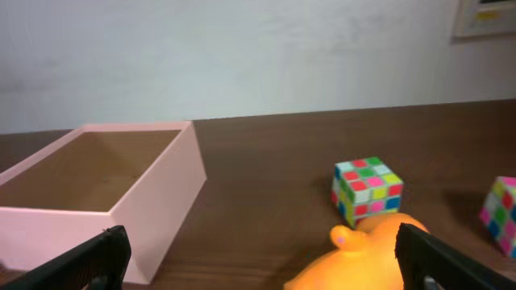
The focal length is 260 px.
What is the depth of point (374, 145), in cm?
46.4
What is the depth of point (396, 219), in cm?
23.0
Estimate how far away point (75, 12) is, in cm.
54.5
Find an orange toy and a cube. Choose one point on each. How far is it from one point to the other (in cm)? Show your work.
Orange toy: pixel (357, 267), depth ≈ 20.0 cm
Cube: pixel (368, 185), depth ≈ 28.5 cm
Gap across the image ≈ 6.6 cm
Depth gap = 28.5 − 20.0 = 8.5 cm
Distance = √(gap across the image² + depth gap²) = √(6.6² + 8.5²) = 10.8 cm
